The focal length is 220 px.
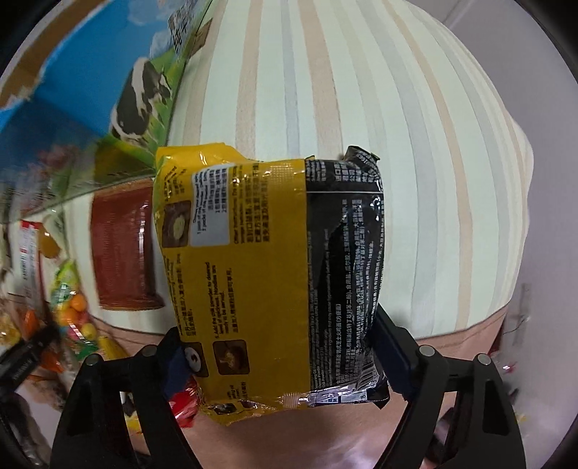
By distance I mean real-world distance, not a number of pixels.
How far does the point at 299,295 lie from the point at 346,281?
0.02 metres

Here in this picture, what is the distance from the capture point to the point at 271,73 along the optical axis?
0.429ft

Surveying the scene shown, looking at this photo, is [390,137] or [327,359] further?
[390,137]

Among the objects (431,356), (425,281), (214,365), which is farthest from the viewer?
(425,281)

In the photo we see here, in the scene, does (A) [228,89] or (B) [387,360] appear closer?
(B) [387,360]

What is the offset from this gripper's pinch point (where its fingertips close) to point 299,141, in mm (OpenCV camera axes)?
(8, -101, 0)

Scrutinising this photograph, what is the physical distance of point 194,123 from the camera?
0.426 feet

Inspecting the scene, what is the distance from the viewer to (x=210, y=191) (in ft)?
0.25

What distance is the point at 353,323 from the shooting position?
8.6cm

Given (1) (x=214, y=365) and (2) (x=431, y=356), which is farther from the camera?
(1) (x=214, y=365)

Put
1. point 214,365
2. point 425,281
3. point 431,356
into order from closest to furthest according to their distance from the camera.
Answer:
point 431,356, point 214,365, point 425,281

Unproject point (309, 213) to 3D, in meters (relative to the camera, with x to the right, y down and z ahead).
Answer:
(0.009, -0.011, 0.079)

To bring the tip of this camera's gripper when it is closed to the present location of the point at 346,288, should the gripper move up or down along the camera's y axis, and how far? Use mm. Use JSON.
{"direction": "up", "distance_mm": 19}

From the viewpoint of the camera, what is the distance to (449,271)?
4.96 inches

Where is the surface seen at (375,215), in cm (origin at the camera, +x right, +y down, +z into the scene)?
(3.5, -1.1, 8.2)

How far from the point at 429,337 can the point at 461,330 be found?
3.5cm

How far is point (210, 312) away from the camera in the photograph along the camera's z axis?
0.08 metres

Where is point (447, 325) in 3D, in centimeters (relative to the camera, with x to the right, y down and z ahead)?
(12.1, 6.0, 12.6)

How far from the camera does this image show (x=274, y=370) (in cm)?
8.6

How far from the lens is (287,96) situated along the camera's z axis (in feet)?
0.43

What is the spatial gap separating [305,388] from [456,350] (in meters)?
0.14

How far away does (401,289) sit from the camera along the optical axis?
0.415ft

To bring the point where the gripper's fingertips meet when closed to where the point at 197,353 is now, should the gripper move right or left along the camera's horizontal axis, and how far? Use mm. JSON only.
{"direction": "left", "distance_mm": 38}

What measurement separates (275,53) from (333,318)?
0.19 m

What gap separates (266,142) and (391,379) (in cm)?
14.3

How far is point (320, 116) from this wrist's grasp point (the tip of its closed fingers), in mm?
124
